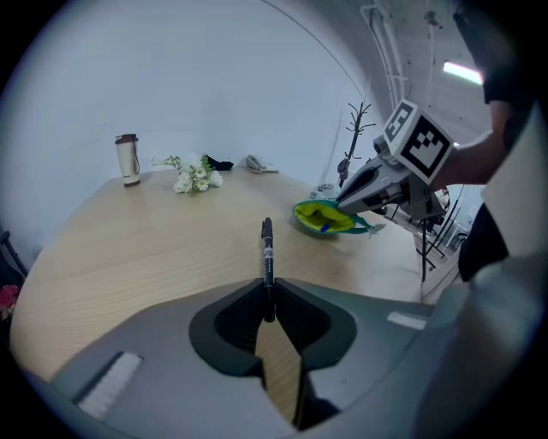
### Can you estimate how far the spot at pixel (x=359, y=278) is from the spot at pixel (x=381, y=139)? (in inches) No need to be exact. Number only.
8

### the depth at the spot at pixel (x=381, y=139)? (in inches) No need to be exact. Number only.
5

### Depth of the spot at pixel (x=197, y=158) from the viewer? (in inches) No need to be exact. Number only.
13

